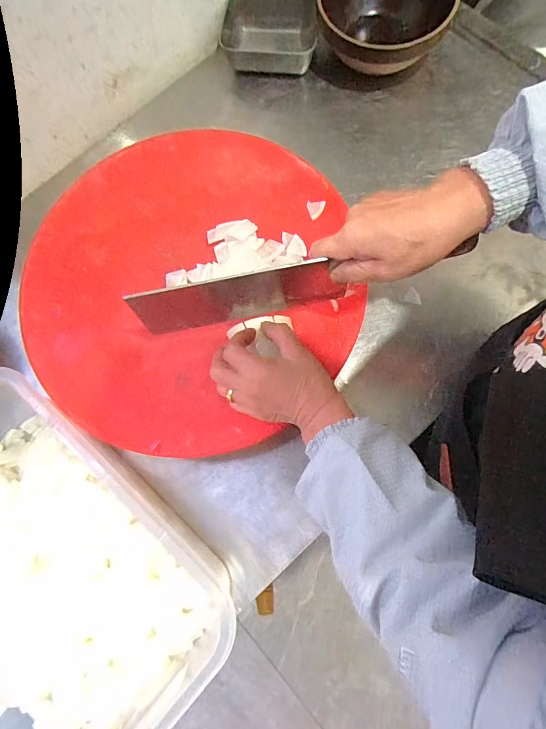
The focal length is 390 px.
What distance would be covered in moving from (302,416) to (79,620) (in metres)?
0.28

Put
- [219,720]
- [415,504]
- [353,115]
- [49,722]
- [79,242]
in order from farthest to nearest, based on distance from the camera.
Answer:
[219,720], [353,115], [79,242], [49,722], [415,504]

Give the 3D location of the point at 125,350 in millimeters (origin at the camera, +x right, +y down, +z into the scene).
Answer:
(-168, -16, 445)

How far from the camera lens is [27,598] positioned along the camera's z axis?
1.179ft

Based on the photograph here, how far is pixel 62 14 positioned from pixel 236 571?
0.65 m

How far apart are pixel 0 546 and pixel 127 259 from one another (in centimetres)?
33.1

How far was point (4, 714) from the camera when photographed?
1.159ft

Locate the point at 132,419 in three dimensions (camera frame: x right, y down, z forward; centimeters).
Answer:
(-15.3, 6.0, 42.5)

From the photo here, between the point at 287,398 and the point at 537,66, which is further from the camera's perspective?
the point at 537,66

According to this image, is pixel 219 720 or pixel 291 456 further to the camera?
pixel 219 720

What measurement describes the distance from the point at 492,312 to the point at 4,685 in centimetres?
63.4

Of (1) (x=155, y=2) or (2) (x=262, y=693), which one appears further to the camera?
(2) (x=262, y=693)

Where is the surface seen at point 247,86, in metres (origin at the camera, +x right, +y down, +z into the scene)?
(-0.039, -0.418, 0.589)

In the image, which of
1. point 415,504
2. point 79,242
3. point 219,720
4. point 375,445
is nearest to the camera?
point 415,504

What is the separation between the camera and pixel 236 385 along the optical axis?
37.8 cm

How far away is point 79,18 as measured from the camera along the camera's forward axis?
0.46 m

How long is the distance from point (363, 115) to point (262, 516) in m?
0.56

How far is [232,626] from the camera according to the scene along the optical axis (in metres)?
0.33

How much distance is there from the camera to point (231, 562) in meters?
0.42

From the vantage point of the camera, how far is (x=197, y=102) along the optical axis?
592 millimetres

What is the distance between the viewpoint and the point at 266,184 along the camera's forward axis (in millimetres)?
490

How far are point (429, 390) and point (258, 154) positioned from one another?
363 millimetres

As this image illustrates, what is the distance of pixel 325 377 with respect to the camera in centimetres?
37.1
